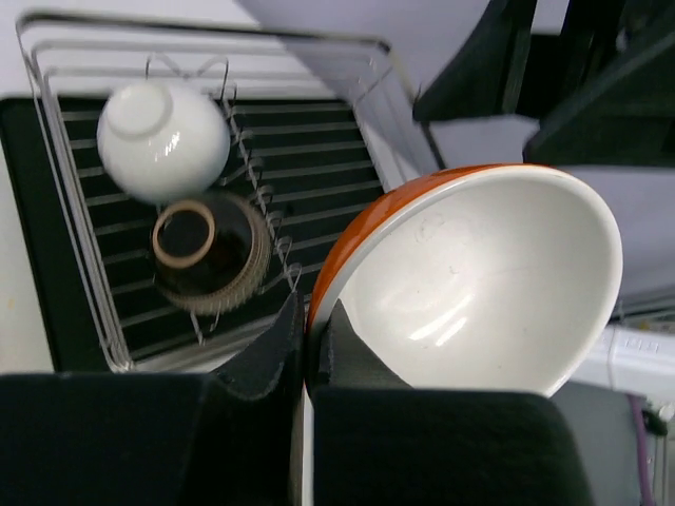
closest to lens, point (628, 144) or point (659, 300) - Point (628, 144)
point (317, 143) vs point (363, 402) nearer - Point (363, 402)
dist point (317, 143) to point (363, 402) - 53.2 cm
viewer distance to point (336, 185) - 53.2 cm
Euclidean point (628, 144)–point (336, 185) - 38.3 cm
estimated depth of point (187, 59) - 50.6 cm
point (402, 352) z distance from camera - 17.1 cm
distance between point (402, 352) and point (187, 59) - 48.7 cm
